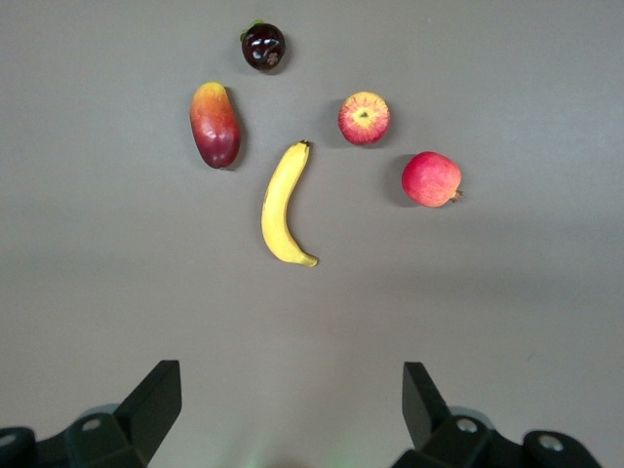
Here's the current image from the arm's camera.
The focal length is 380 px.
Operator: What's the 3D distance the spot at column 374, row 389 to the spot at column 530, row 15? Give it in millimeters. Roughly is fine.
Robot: approx. 616 millimeters
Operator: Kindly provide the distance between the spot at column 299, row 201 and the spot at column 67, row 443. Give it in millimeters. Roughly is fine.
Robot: approx. 510 millimeters
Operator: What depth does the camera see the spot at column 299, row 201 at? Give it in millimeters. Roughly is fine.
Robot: approx. 596 millimeters
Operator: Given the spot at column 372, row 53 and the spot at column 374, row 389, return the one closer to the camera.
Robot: the spot at column 372, row 53
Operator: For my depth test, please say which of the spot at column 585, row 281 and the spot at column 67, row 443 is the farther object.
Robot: the spot at column 585, row 281
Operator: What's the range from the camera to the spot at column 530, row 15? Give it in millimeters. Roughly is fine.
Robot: approx. 521 millimeters
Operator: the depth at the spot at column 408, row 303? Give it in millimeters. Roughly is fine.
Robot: approx. 613 millimeters
